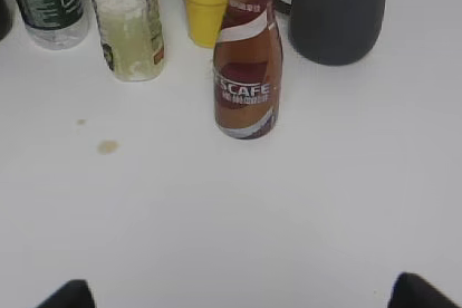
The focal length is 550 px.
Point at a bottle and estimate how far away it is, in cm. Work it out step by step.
Pixel: (247, 50)
Edge pixels: (214, 49), (281, 49)
Size in the image = 281 - 214 = 67 px
Real size ≈ 5.1 cm
Distance = focal length × real size / size in the image = 550 × 5.1 / 67 = 41.9 cm
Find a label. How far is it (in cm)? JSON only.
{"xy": [49, 2], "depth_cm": 49.0}
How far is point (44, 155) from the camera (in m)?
0.452
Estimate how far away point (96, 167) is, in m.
0.446
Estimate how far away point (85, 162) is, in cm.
44.9
